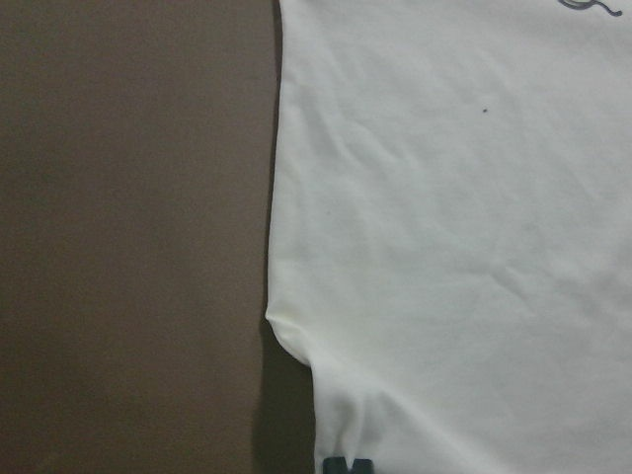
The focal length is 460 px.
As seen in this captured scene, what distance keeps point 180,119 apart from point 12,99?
6.3 cm

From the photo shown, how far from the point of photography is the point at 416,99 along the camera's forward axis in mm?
213

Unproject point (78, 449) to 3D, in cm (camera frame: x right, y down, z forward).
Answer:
(-8.1, 7.1, 15.5)

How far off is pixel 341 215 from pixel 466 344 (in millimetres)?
74

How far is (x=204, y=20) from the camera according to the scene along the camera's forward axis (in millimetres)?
203

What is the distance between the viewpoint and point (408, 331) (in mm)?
187

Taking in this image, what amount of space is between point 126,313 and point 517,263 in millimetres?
163

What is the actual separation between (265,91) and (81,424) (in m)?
0.147

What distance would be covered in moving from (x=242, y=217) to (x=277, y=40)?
0.085m

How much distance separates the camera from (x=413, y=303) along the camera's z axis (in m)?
0.190

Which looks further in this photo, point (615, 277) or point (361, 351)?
point (615, 277)

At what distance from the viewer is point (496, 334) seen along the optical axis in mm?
194

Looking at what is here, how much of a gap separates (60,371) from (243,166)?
101 mm

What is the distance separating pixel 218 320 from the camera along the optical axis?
0.174 meters

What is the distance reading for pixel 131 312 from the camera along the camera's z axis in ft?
0.553

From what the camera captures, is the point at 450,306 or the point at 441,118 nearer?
the point at 450,306

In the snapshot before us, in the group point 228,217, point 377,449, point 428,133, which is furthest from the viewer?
point 428,133

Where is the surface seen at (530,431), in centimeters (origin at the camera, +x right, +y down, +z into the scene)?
(8.7, 7.8, 18.7)

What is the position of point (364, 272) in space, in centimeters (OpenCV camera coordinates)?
(2.0, 1.3, 18.8)

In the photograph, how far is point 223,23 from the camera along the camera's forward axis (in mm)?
204

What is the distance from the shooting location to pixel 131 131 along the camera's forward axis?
18.4cm

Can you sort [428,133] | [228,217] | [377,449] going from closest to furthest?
[377,449]
[228,217]
[428,133]

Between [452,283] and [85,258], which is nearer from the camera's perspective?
[85,258]
